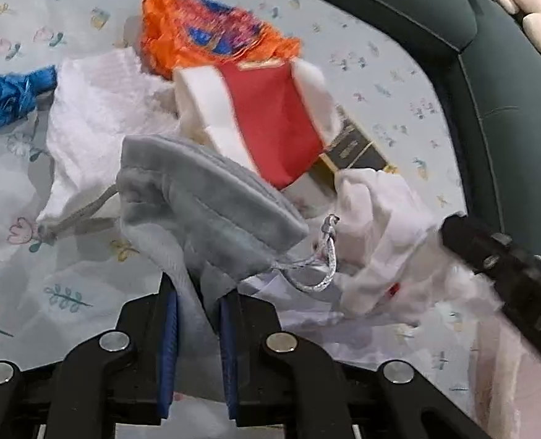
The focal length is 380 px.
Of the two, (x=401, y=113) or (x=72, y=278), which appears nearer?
(x=72, y=278)

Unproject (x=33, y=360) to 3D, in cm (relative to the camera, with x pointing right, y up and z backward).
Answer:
(-10.6, -7.1, -14.5)

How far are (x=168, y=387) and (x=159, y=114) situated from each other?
16.3 cm

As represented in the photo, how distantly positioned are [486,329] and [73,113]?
36.0cm

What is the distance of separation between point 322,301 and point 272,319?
76mm

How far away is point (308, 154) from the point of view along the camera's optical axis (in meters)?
0.22

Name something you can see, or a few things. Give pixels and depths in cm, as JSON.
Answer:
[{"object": "grey drawstring pouch", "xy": [197, 195], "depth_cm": 10.3}, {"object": "white paper towel", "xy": [104, 115], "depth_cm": 18.6}, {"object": "orange wrapper", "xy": [209, 34], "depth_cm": 24.7}, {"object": "blue crumpled scrap", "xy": [8, 96], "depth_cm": 15.7}]

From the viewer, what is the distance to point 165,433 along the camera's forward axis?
16.3 centimetres

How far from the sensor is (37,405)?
61 mm

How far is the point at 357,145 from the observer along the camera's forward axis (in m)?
0.28

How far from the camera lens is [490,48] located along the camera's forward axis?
78.4 centimetres

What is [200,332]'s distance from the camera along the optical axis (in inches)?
3.89

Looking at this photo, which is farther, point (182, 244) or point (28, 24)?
point (28, 24)

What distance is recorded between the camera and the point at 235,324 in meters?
0.09

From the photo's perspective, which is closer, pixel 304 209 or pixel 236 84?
pixel 236 84

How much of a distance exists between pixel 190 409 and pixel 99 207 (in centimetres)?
11.4

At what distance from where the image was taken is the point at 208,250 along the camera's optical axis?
0.10 metres

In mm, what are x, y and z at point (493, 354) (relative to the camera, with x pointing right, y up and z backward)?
(198, -121, -277)
